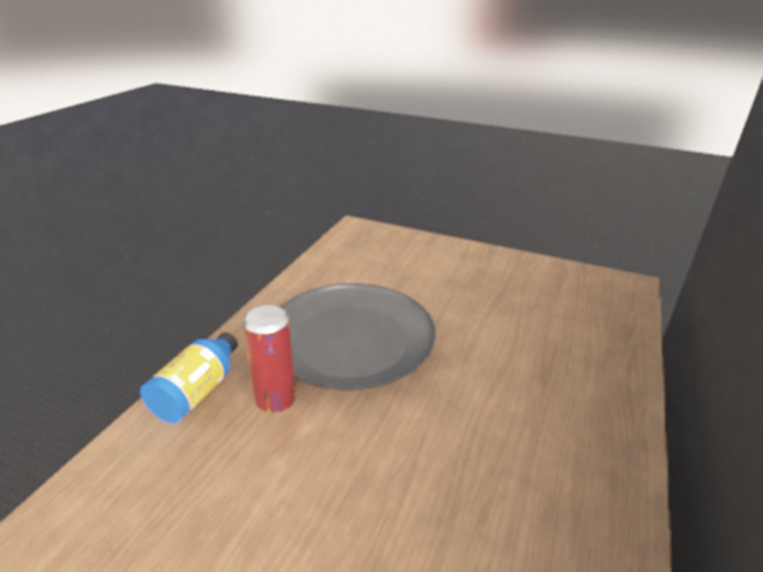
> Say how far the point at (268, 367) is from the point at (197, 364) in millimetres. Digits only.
103
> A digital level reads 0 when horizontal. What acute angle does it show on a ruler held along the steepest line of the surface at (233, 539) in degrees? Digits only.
0
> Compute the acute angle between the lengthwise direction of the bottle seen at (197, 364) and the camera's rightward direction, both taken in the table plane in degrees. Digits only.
67
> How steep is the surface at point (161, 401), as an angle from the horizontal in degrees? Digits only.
90
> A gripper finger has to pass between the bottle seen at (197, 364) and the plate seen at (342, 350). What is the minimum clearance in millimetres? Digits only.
37
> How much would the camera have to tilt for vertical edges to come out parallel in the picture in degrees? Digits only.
33
